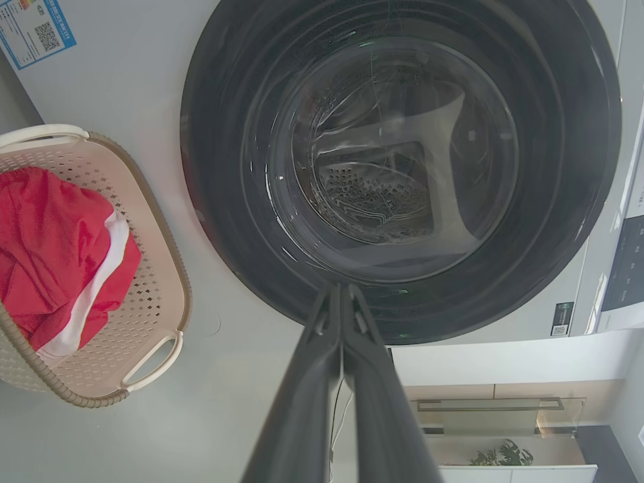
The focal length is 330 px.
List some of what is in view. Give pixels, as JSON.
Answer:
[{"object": "washing machine door", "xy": [575, 168]}]

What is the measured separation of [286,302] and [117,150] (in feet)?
0.817

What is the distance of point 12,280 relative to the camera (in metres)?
0.305

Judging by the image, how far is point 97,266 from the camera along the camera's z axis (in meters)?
0.342

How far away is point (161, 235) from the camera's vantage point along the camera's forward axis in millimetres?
391

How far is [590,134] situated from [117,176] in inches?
18.29

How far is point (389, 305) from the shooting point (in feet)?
1.316

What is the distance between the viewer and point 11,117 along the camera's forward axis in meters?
0.346

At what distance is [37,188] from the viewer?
31.9 cm

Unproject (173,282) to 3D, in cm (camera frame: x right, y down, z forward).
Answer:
(-18.4, 5.3, 41.7)

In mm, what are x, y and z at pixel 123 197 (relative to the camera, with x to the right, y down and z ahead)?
(-217, -47, 364)

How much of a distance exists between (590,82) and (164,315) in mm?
514

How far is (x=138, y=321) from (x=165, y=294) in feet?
0.172

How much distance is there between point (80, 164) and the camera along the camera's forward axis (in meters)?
0.339

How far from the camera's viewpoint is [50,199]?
0.315m
